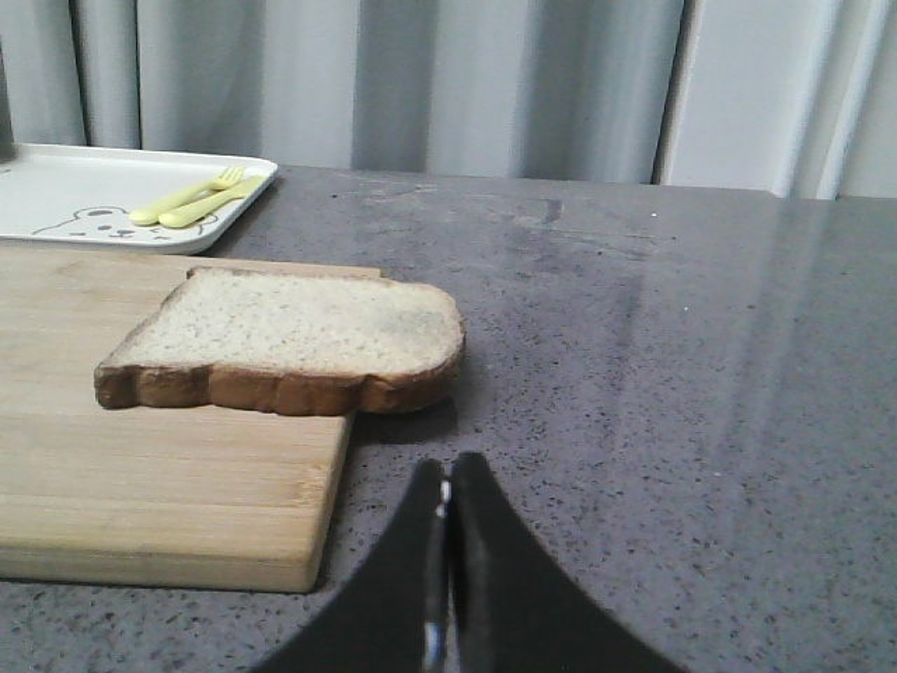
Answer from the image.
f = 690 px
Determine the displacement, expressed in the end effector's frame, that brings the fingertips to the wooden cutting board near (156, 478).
9.9 cm left; 5.8 cm down; 9.7 cm forward
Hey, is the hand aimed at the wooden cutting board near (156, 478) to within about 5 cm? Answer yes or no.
no
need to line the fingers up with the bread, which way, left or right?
left
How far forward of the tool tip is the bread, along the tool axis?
approx. 16.8 cm
